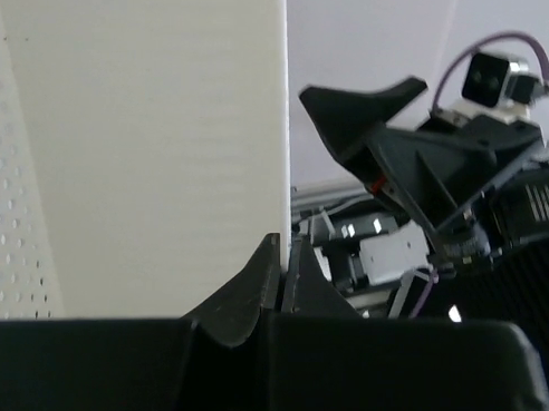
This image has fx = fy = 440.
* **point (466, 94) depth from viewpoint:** 36.2 centimeters.
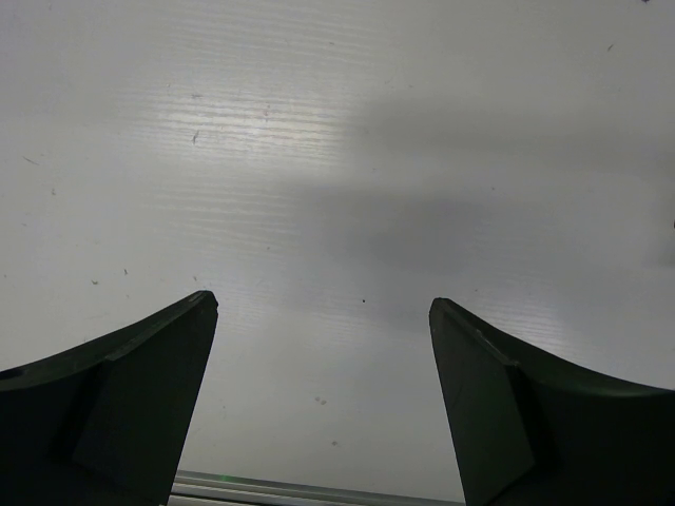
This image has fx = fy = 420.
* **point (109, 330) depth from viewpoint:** 31.1 centimeters.
